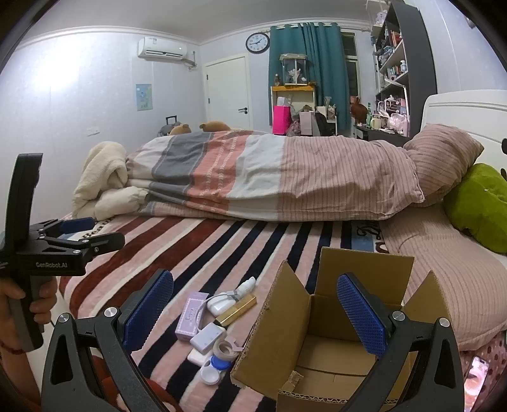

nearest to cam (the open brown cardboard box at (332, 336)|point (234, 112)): the open brown cardboard box at (332, 336)
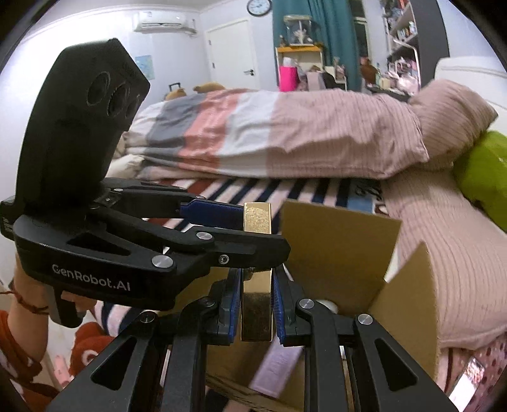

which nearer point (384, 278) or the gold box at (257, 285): the gold box at (257, 285)
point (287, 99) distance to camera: 57.0 cm
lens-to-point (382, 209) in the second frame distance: 41.1 cm
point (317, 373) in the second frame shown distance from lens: 4.1 cm
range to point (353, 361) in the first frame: 21.3 cm
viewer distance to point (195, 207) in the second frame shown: 13.1 cm
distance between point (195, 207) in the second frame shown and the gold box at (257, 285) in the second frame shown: 6.7 cm
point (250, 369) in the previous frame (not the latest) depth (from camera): 12.0 cm
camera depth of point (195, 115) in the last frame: 65.2 cm
